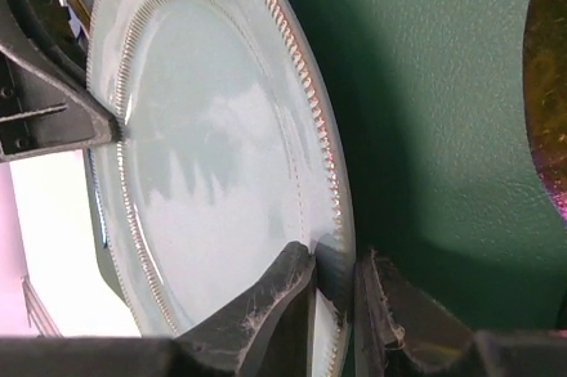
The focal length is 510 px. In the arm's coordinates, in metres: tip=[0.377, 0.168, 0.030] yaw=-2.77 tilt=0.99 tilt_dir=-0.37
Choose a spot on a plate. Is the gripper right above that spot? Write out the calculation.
Plate: at (223, 171)
Spot straight below the gripper: (378, 239)
Offset right in the image ≈ -0.083 m
Offset up in the image ≈ 0.009 m
Image right, in the arm's axes = (cos(yaw), sin(yaw)) = (cos(-2.77), sin(-2.77)) = (-0.932, -0.363)
Image up, in the arm's axes = (-sin(yaw), cos(yaw)) = (0.363, -0.932)
Move = offset right × image right + offset up × image up = -0.083 × (-0.932, -0.363) + 0.009 × (0.363, -0.932) = (0.081, 0.022) m
Goal = tip + move = (0.377, 0.168) + (0.081, 0.022) = (0.458, 0.190) m
Distance to move = √(0.081² + 0.022²) = 0.084 m
Lined up (within 0.02 m)? 0.084 ≥ 0.02, so no
